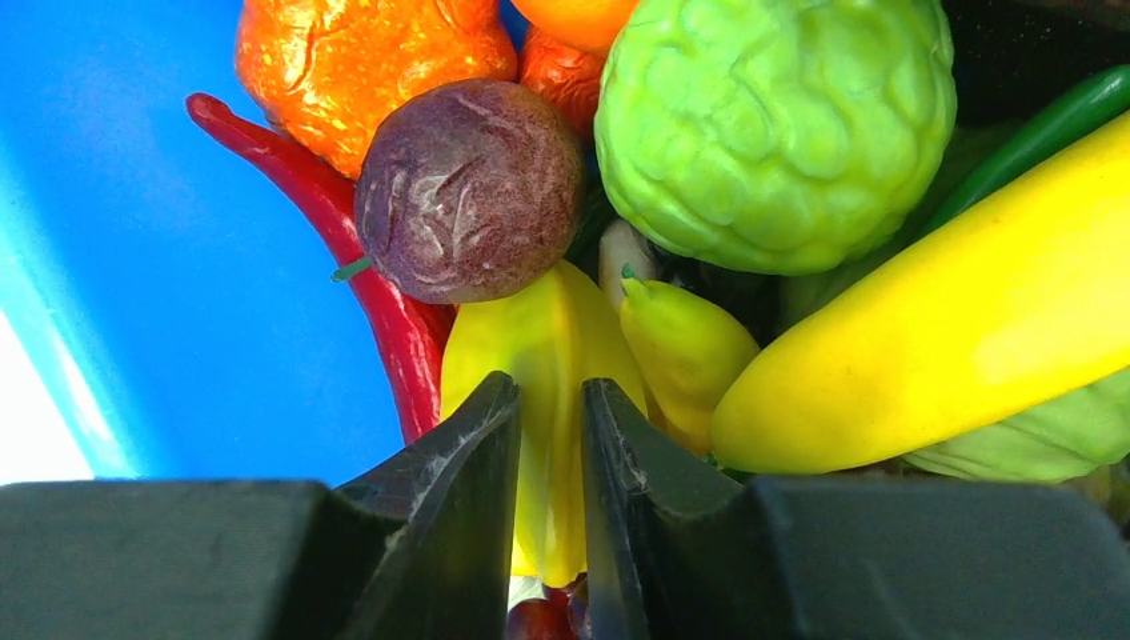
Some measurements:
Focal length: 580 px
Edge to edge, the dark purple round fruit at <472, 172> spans 56 millimeters.
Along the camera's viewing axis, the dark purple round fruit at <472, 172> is 129 millimeters out.
